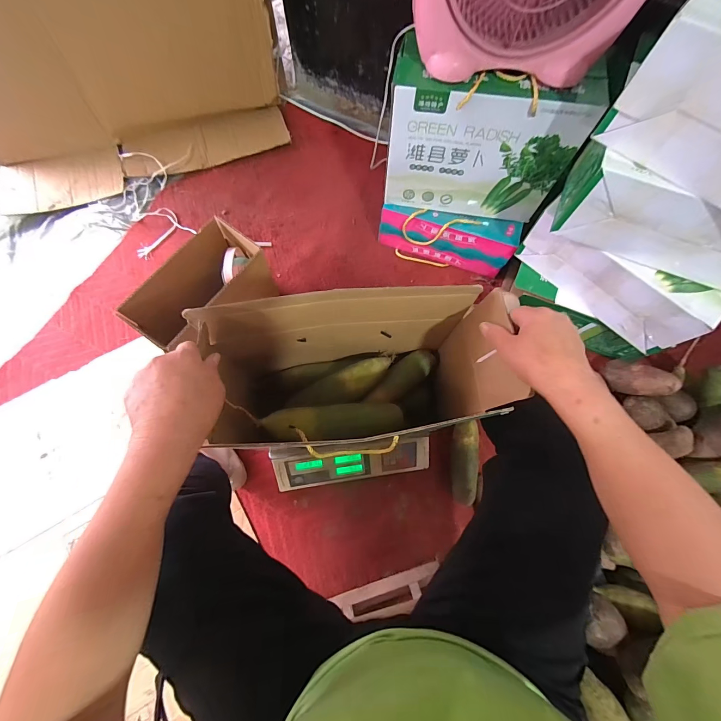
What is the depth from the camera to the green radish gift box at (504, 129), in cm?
67.0
